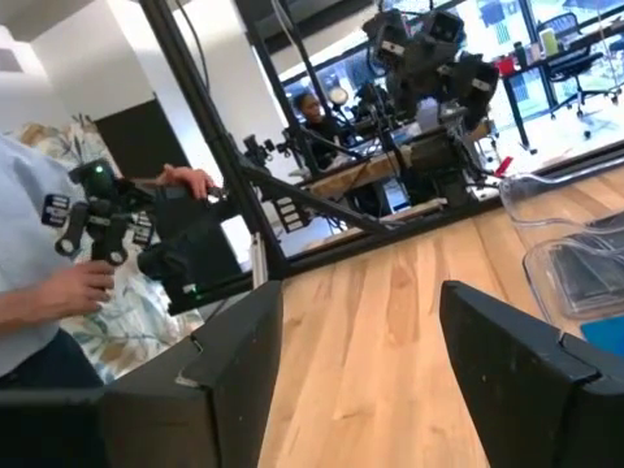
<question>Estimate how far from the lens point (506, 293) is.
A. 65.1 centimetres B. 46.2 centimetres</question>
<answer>B.</answer>
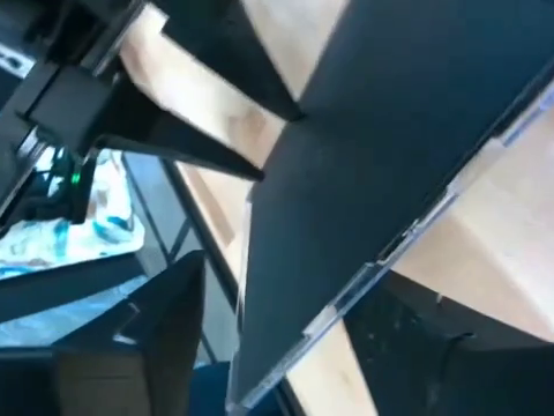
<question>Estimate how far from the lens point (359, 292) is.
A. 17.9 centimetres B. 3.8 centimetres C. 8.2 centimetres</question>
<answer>C.</answer>
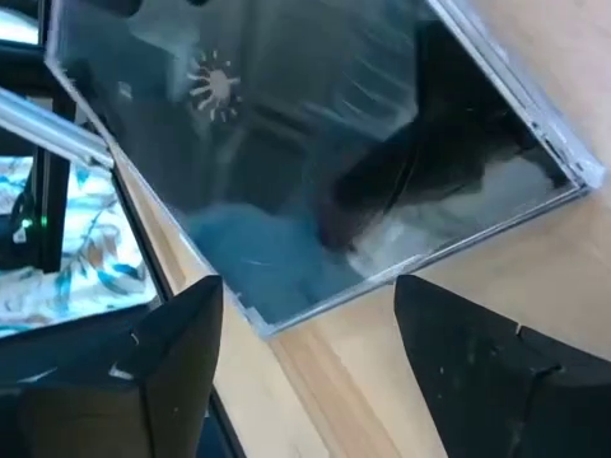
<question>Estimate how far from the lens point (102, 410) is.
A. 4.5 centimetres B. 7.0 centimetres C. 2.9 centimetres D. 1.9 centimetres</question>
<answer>A.</answer>
